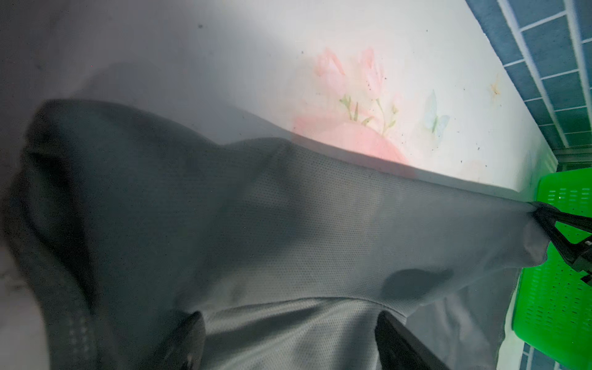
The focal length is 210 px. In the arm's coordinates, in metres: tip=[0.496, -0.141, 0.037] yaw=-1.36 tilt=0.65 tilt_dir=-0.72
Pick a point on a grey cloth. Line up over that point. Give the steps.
Grey cloth: at (288, 224)
Where the gripper would land: (267, 300)
Gap right in the image ≈ 0.012 m
Gap up in the image ≈ 0.036 m
Image right, in the arm's axes = (cos(yaw), sin(yaw)) = (cos(-1.36), sin(-1.36)) = (0.209, -0.978)
Image up, in the arm's axes = (-sin(yaw), cos(yaw)) = (0.978, 0.209)
Move = gap right × image right + gap up × image up = 0.012 × (0.209, -0.978) + 0.036 × (0.978, 0.209) = (0.038, -0.004) m
New position = tip + move = (0.496, -0.141) + (0.038, -0.004) = (0.534, -0.145) m
Length of the move = √(0.038² + (-0.004)²) = 0.038 m
Lined up to begin with (within 0.02 m)? 0.038 ≥ 0.02, so no
